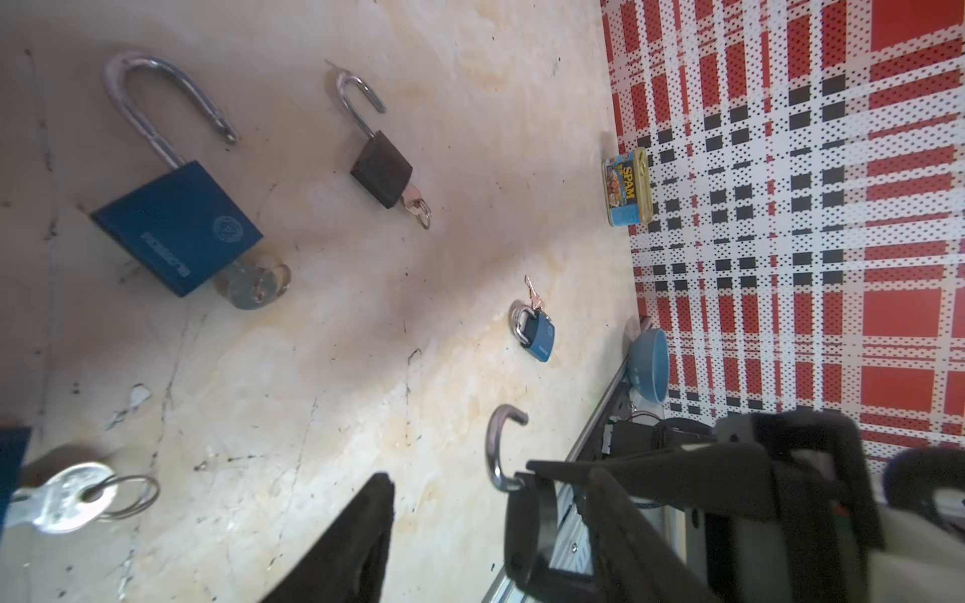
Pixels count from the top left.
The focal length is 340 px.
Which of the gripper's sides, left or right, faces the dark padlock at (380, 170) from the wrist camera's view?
left

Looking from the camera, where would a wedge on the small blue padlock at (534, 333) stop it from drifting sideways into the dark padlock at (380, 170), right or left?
left

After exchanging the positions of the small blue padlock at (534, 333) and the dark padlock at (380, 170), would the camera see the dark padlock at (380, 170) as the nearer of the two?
no

